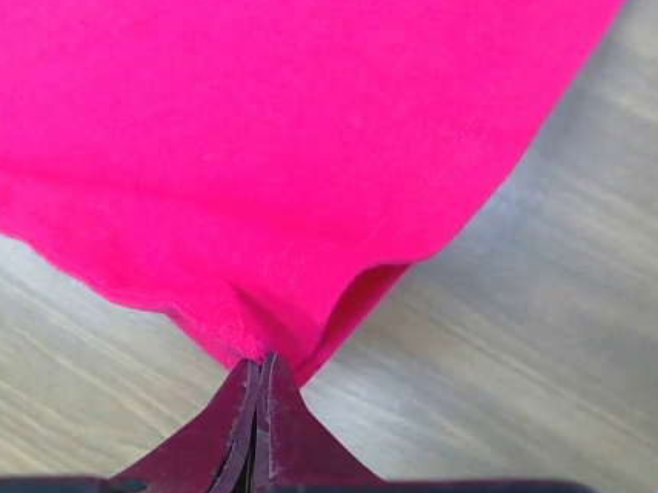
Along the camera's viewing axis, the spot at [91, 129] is 26.2 cm out.
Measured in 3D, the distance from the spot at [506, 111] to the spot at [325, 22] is 8.2 cm.
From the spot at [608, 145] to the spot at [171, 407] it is 22.6 cm.
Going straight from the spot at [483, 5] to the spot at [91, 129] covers 17.1 cm.
